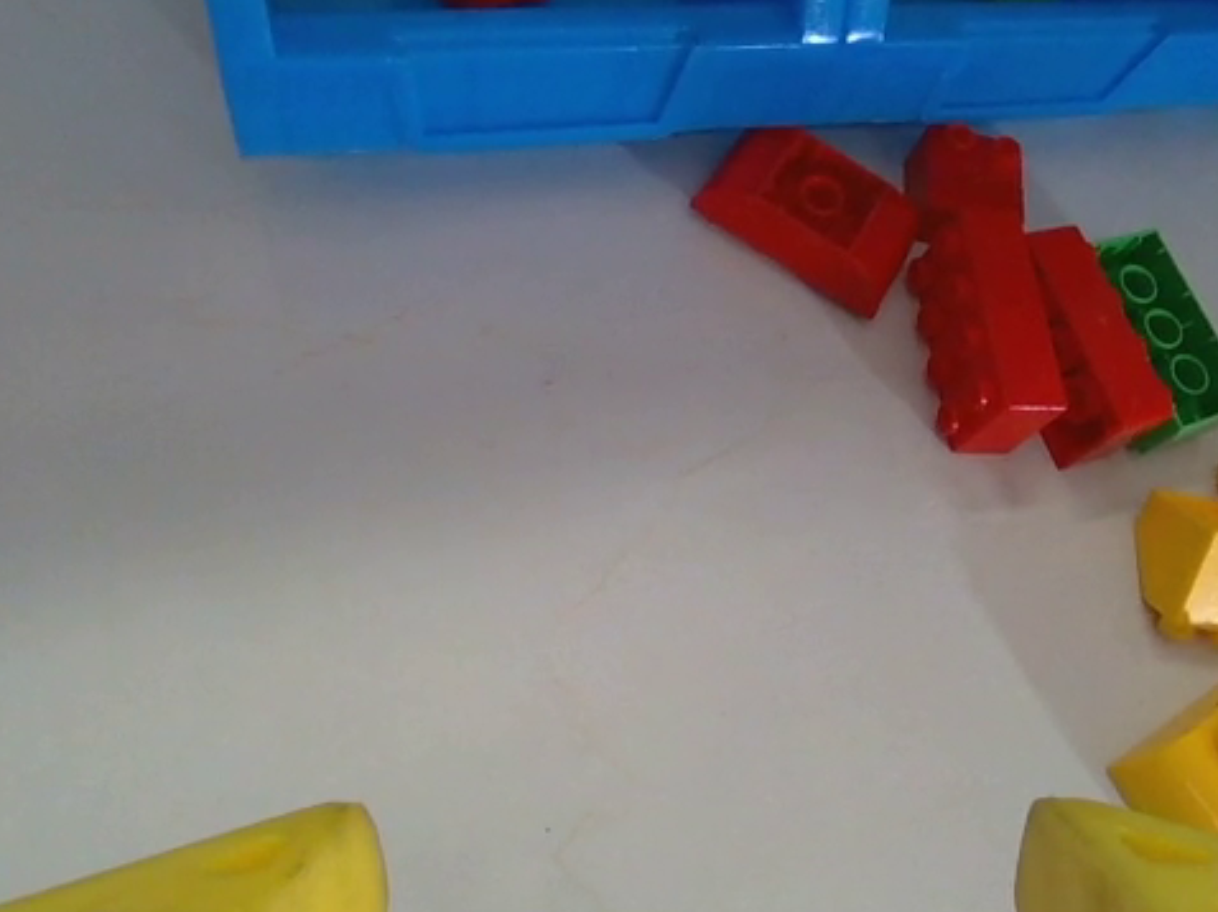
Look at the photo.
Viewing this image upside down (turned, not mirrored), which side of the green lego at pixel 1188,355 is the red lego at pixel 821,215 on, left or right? right
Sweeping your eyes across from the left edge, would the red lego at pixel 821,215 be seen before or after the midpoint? after
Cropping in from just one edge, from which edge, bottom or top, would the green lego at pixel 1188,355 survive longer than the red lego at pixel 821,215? top
